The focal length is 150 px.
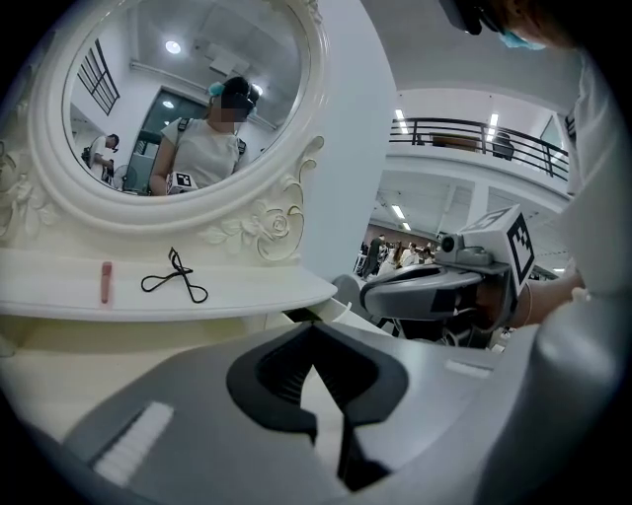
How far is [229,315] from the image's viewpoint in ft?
0.510

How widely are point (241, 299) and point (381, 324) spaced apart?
0.841 meters

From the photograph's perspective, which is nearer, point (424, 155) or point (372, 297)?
point (372, 297)

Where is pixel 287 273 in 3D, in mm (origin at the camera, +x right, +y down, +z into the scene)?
(-60, 52, 331)

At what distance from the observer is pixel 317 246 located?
0.478 metres

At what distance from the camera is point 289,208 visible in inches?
12.62

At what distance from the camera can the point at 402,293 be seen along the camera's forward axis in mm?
106

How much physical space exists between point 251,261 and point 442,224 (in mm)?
5147

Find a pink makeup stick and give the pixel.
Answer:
(106,280)

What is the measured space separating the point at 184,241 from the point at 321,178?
0.352 meters

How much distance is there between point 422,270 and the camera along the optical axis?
147mm

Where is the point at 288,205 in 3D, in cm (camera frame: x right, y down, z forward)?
(-5.6, -9.9, 31.7)

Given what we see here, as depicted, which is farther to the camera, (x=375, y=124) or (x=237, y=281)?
(x=375, y=124)

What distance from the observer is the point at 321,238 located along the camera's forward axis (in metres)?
0.481

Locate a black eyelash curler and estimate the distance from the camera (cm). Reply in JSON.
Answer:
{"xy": [181, 272], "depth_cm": 16.1}

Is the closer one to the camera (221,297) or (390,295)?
(390,295)

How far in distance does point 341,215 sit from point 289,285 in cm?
35.5

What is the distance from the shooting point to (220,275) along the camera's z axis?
22.1cm

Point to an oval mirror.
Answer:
(188, 100)

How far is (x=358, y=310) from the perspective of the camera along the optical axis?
75.1 cm
